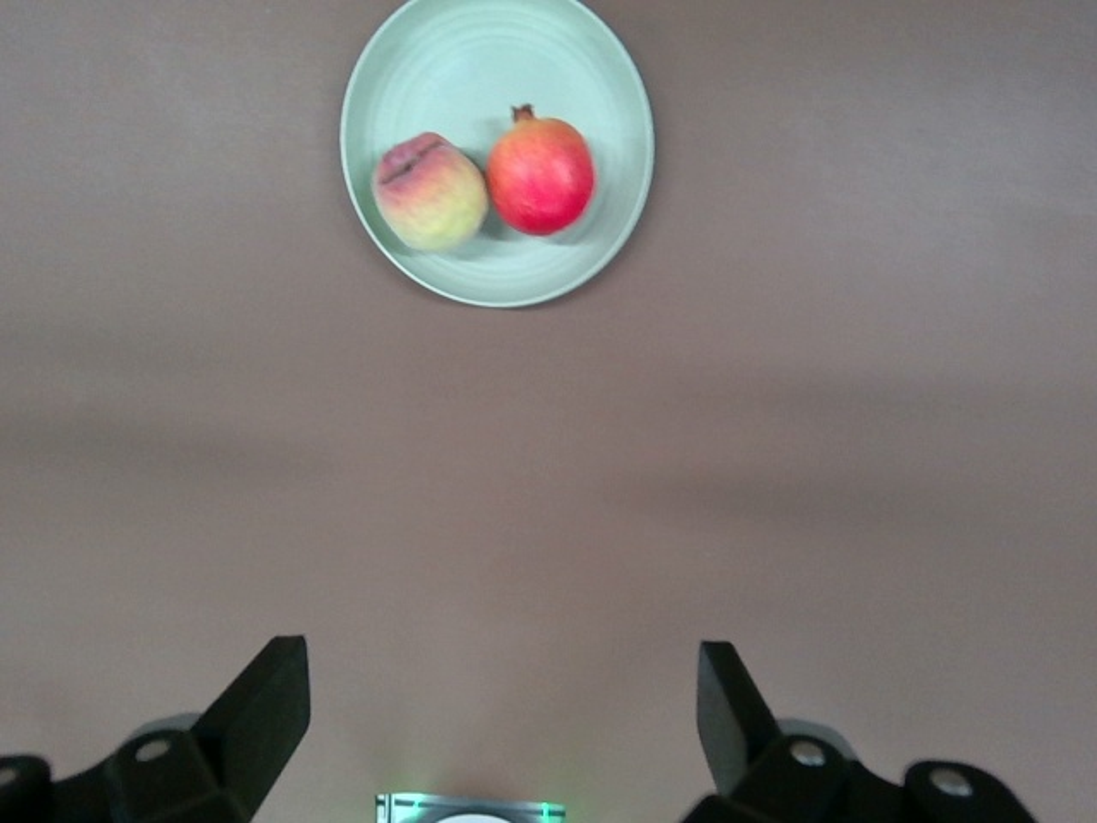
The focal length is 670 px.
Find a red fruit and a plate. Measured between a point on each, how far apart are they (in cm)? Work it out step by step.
Red fruit: pixel (539, 163), depth ≈ 43.8 cm
Plate: pixel (448, 67), depth ≈ 48.2 cm
Gap across the image ≈ 11.1 cm
Depth gap = 48.2 - 43.8 = 4.4 cm
Straight-line distance = √(gap across the image² + depth gap²) = √(11.1² + 4.4²) = 11.9 cm
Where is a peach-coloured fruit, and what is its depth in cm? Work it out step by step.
Position in the image: (429, 187)
Edges: (394, 148), (467, 239)
Apparent size = √((467 - 394)² + (239 - 148)²) = 117 px
Physical size ≈ 7.6 cm
Depth = focal length × physical size / apparent size = 670 × 7.6 / 117 = 43.5 cm
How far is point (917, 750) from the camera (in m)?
0.606
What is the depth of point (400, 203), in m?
0.438
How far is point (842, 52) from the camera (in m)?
0.467
